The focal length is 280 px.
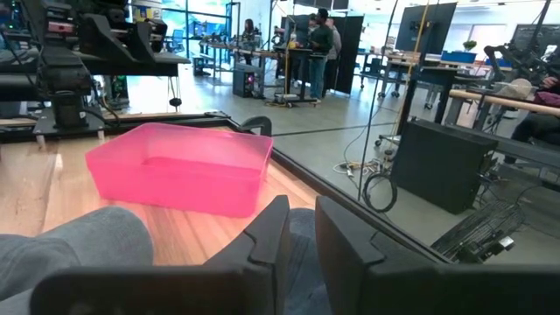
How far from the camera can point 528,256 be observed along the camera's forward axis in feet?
5.45

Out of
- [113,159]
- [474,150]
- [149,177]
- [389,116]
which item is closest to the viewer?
[149,177]

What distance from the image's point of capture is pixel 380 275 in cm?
5.6

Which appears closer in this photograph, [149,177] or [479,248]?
[149,177]

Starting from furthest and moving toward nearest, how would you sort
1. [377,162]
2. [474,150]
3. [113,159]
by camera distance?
[377,162], [474,150], [113,159]

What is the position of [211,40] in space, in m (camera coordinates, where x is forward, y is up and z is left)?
(4.694, 1.979, 1.117)

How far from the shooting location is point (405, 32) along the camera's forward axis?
97.26 inches

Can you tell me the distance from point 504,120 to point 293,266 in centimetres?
326.5

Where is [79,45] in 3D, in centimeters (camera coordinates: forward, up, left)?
(40.1, 16.4, 28.5)

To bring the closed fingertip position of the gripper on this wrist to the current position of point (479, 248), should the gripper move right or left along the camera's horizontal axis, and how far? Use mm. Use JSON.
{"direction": "right", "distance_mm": 756}

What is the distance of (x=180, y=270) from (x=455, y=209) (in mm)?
2503

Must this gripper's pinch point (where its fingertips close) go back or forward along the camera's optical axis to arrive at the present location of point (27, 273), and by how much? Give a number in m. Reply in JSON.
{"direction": "forward", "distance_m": 0.112}

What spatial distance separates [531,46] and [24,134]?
331.7 cm

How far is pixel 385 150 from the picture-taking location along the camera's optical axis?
295.9cm

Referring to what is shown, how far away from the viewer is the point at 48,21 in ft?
1.20

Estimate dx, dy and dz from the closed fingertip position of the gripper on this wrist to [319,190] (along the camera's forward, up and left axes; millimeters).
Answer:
(388, -36, -62)

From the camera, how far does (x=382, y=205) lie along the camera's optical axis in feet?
6.91

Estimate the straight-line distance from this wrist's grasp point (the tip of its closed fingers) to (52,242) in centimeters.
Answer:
25.9

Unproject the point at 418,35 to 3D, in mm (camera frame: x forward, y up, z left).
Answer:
(2227, 985, -1113)

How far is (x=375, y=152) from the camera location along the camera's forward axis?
9.896 ft

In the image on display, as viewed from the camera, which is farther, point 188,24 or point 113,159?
point 188,24

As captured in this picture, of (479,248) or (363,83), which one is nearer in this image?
(479,248)

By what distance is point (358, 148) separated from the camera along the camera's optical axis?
10.332 ft

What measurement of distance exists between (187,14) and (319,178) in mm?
4945

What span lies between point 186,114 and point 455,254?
115.2cm

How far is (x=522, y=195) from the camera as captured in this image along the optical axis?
239.4cm

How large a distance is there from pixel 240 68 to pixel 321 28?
1.42 meters
